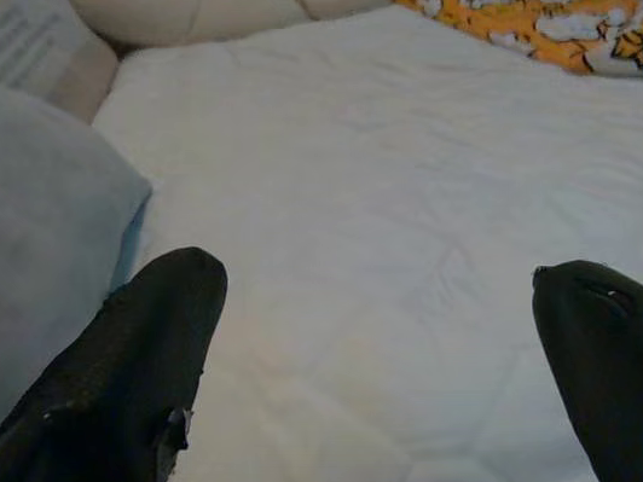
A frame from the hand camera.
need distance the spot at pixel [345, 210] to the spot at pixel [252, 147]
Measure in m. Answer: 0.208
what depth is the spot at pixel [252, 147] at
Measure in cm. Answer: 65.9
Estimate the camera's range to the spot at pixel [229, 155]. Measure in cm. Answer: 64.8
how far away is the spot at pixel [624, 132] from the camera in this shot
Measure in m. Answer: 0.591
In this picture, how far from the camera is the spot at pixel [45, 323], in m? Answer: 0.285
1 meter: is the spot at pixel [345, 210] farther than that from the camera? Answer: no
